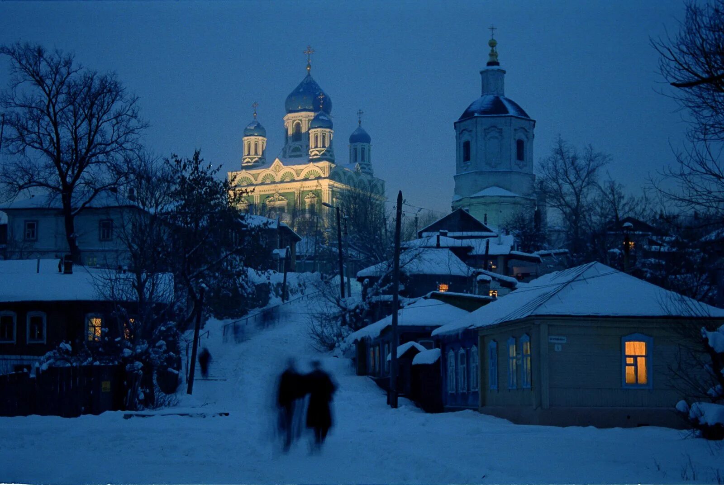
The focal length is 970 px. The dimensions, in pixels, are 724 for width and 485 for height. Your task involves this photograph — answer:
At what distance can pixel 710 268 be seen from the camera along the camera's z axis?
2244cm

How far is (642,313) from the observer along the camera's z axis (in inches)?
836

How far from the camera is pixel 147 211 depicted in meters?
37.8

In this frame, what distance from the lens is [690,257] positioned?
31.8 meters

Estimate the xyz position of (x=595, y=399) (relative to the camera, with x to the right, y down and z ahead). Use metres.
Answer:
(5.12, 3.43, 21.27)

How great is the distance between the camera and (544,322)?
835 inches

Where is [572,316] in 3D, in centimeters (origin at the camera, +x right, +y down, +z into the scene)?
(458, 161, 2117)

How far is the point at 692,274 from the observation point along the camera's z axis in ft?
114

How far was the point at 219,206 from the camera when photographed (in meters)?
39.8

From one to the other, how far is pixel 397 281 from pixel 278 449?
48.3 ft

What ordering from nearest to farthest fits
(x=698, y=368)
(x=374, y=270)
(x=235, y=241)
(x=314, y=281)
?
1. (x=698, y=368)
2. (x=235, y=241)
3. (x=374, y=270)
4. (x=314, y=281)

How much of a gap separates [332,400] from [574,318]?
7.79 metres

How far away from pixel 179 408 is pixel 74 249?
20810 mm

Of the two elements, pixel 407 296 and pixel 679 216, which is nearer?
pixel 679 216

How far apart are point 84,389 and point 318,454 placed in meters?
11.8

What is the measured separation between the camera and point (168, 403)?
90.1 feet

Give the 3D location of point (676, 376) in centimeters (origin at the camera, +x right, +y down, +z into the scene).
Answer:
(669, 285, 2069)

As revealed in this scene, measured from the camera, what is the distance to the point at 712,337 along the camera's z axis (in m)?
15.1

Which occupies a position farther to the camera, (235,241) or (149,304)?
(235,241)

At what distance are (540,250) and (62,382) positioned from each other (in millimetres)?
48473

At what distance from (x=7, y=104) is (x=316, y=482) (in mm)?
34798

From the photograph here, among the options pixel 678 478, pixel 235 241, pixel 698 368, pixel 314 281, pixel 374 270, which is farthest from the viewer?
pixel 314 281

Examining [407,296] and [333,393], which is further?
[407,296]
